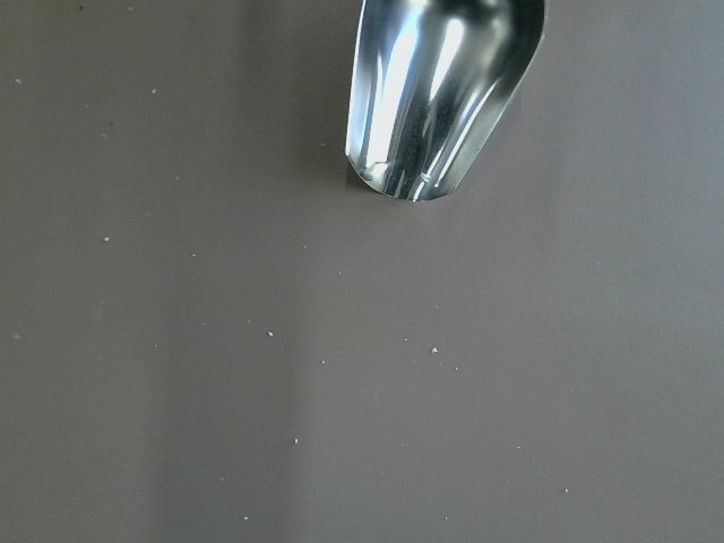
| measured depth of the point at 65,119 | 32 centimeters |
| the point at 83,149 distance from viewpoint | 32 centimeters |
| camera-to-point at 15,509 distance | 33 centimeters |
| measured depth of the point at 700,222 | 32 centimeters |
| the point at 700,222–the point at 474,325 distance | 15 centimeters |
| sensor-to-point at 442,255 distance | 32 centimeters |
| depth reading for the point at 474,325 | 32 centimeters |
